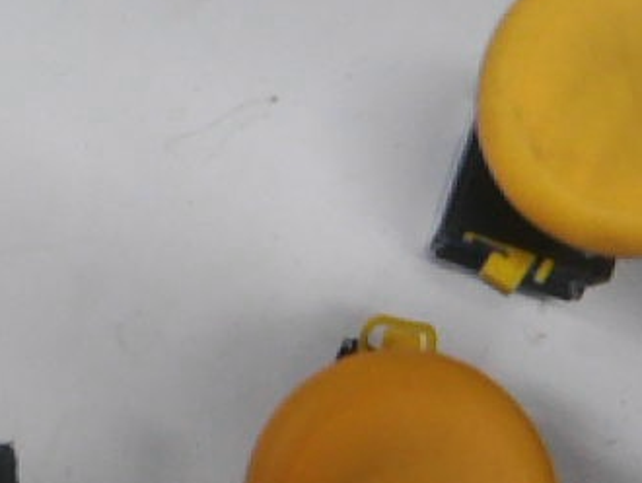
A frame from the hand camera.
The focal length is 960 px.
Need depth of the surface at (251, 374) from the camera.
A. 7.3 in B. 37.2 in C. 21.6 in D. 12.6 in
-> A
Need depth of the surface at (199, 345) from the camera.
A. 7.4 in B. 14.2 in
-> A
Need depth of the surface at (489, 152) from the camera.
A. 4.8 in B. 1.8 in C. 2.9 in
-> A
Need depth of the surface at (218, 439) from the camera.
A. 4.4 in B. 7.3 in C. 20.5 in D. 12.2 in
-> B
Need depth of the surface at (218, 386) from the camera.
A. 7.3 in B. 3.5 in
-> A
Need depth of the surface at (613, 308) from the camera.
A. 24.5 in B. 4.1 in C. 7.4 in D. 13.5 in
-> C
